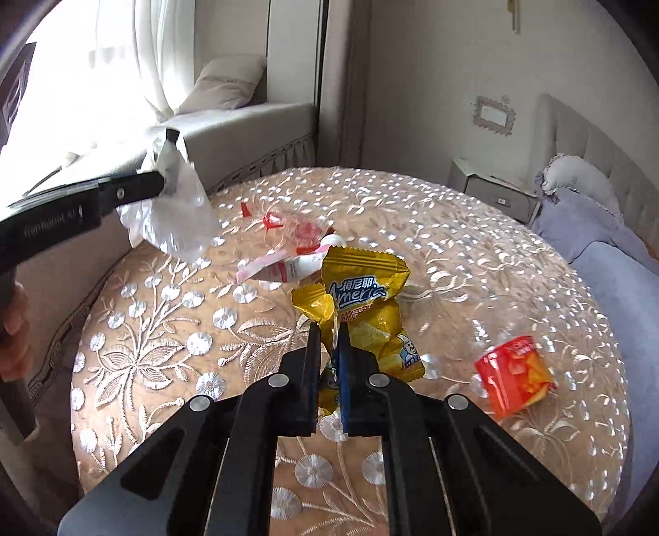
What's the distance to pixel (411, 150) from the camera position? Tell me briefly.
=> About 133.7 cm from the camera.
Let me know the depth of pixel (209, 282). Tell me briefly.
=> 25.1 cm, roughly.
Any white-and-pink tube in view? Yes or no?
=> Yes.
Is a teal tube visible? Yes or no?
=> No.
